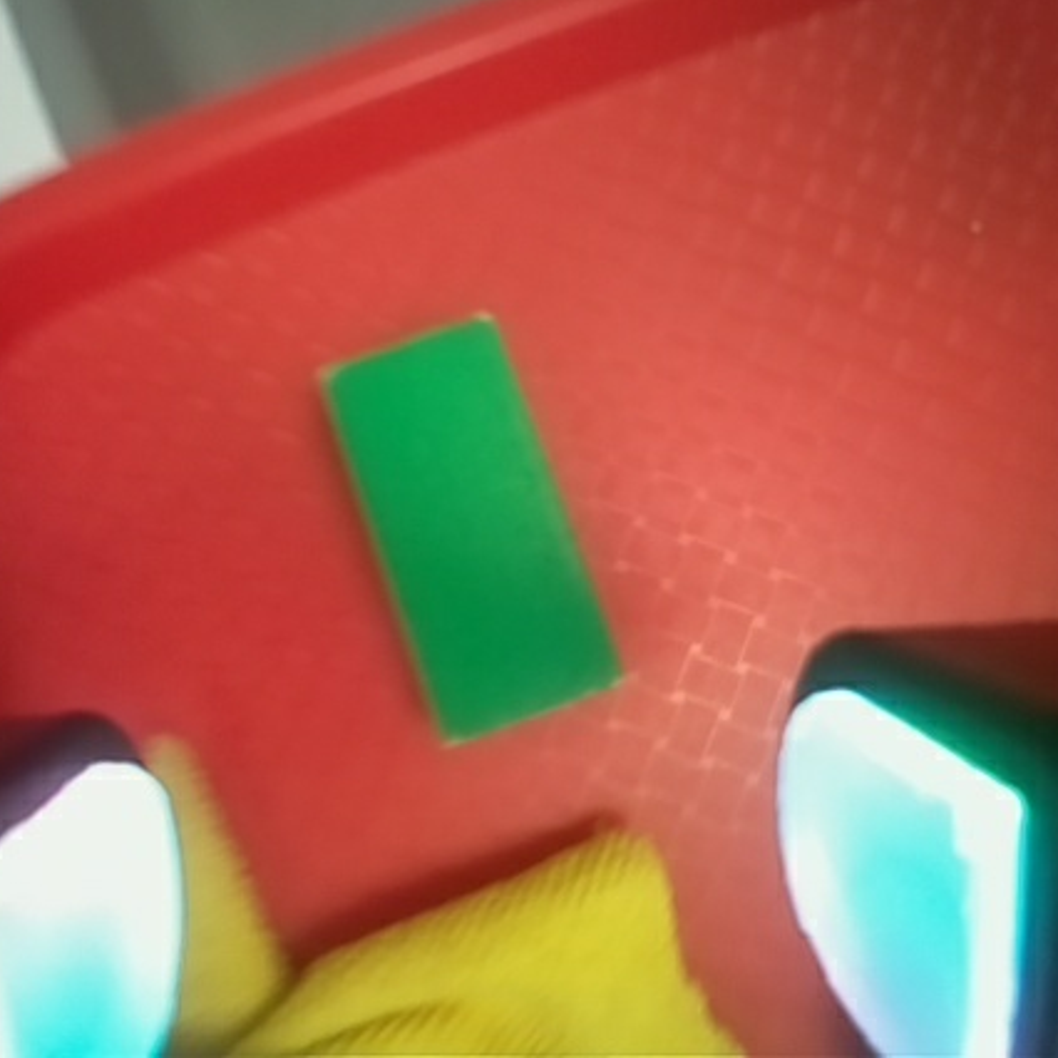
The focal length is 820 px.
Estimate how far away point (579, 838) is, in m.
0.131
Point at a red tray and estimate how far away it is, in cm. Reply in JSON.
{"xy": [870, 207], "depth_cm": 14.7}
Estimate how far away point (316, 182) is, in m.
0.143
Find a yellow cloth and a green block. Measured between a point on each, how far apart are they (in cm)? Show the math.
Yellow cloth: at (555, 959), depth ≈ 11.6 cm
Green block: at (500, 612), depth ≈ 12.3 cm
Gap in the image plane ≈ 5.1 cm
Depth gap = 12.3 - 11.6 = 0.7 cm
Total distance = √(gap in the image plane² + depth gap²) = √(5.1² + 0.7²) = 5.1 cm
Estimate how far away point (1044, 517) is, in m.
0.140
